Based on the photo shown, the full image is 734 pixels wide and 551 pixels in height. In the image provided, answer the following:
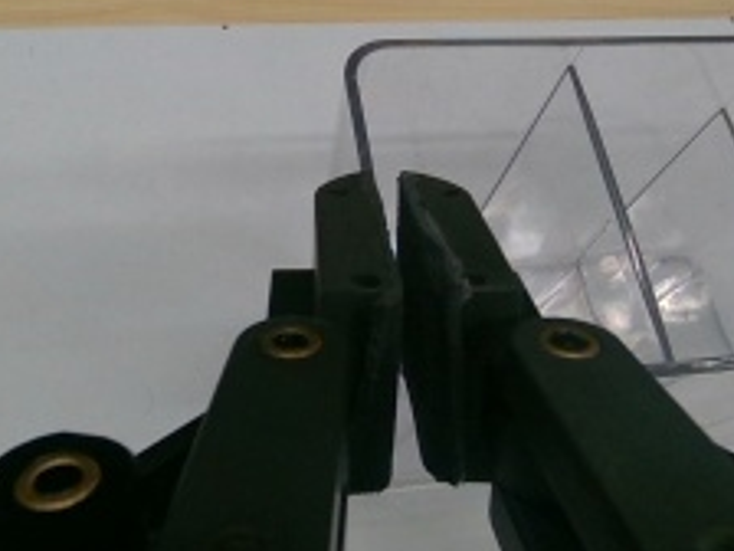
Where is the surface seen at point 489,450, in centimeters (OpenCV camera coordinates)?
(1.5, 2.1, 8.7)

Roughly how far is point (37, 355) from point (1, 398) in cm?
1.4

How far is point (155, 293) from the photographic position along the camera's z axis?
7.96 inches

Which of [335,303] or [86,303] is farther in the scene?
[86,303]

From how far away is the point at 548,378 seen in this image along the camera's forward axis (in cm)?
7.2

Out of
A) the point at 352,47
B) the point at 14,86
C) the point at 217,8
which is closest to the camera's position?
the point at 14,86

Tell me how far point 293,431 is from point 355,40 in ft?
0.69

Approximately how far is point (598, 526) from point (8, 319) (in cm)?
17.8

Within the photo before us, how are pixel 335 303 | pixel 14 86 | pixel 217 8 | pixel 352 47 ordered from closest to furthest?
pixel 335 303
pixel 14 86
pixel 352 47
pixel 217 8

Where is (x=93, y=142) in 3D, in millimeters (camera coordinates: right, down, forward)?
(-87, -42, 219)

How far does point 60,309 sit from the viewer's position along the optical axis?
196mm

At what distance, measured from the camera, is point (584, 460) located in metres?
0.06

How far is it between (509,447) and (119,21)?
24.4 cm

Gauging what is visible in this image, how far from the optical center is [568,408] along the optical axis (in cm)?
6.8

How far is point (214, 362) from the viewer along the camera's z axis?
7.76 inches

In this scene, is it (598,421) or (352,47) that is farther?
(352,47)

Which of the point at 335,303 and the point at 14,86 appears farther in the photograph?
the point at 14,86

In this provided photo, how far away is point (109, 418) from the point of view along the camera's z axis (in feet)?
0.61

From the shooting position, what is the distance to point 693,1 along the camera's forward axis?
31.1 centimetres

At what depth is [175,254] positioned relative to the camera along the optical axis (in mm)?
208

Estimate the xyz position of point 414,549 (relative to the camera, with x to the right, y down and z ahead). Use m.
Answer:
(0.012, 0.069, 0.185)

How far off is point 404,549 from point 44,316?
0.12 meters
